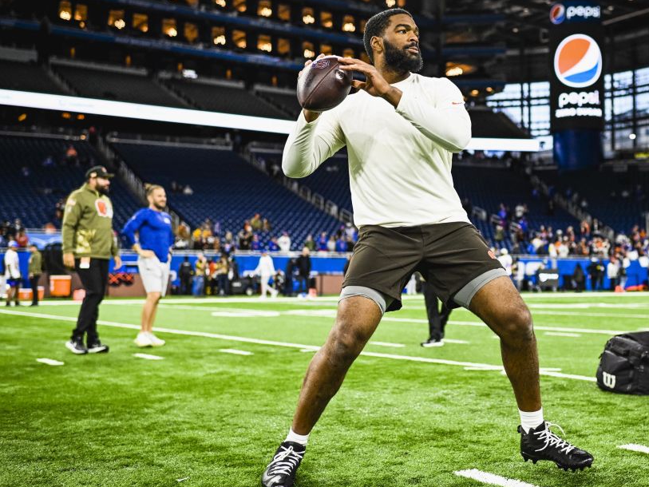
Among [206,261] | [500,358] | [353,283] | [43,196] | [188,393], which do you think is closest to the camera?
[353,283]

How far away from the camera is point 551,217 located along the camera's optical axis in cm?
4288

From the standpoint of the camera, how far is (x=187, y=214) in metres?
33.3

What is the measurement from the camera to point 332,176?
43006 millimetres

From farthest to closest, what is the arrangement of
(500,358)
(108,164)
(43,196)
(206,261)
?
(108,164), (43,196), (206,261), (500,358)

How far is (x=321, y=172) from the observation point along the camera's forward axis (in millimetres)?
42894

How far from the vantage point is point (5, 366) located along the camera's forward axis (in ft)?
25.3

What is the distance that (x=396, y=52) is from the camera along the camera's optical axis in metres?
3.55

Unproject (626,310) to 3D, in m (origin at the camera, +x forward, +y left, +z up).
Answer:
(16.86, -6.51, -1.44)

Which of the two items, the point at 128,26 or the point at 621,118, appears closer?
the point at 128,26

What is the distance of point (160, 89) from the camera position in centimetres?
4134

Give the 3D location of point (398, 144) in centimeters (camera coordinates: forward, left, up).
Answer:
(352, -33, 44)

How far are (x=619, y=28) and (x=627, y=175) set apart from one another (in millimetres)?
11159

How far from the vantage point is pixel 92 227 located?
878 centimetres

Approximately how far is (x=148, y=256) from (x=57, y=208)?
22613 millimetres

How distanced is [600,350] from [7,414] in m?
6.11

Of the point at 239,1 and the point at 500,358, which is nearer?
the point at 500,358

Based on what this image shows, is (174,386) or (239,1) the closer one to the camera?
(174,386)

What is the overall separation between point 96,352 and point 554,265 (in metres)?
27.1

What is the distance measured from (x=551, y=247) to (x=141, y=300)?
18.7m

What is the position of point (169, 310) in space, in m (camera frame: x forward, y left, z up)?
(17.02, 3.23, -1.41)

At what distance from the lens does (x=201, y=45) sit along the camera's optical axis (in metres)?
43.3

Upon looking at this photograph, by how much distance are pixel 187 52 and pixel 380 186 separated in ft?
135
